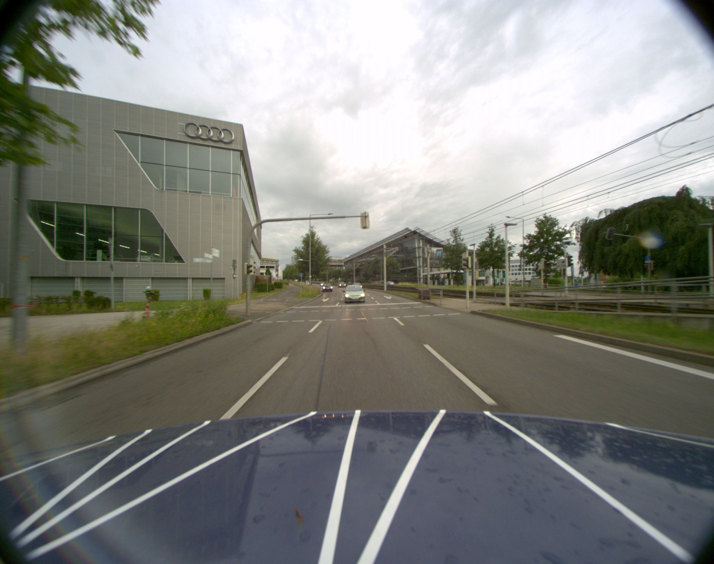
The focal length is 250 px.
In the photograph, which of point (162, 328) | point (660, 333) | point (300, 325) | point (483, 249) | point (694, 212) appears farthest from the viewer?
point (483, 249)

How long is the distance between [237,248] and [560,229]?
42.6 meters

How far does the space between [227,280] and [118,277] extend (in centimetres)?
1185

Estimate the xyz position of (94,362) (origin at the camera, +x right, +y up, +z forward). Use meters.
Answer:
(-5.39, -1.58, 5.12)

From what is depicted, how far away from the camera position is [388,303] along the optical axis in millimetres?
19917

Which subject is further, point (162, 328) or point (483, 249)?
point (483, 249)

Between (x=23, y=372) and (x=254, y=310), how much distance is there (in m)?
11.9

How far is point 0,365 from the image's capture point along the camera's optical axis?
14.2 ft

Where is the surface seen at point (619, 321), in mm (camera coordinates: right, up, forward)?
(7462, -1045, 7176)

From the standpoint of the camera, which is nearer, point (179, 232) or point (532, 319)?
point (532, 319)

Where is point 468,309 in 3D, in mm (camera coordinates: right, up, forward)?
(5874, -1324, 13403)

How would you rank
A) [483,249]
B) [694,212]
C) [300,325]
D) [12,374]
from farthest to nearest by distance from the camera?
[483,249] → [694,212] → [300,325] → [12,374]

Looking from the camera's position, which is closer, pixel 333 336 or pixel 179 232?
pixel 333 336

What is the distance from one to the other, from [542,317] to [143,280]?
3888 centimetres

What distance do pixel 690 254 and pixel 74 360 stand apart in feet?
129

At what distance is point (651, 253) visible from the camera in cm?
2490

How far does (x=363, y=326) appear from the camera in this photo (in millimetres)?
9904

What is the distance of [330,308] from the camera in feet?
58.3

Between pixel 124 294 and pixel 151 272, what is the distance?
12.3 ft

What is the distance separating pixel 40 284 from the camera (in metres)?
27.8

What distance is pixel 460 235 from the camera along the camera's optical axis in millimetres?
54754

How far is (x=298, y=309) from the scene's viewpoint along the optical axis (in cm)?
1736

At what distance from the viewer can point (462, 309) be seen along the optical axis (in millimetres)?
13498
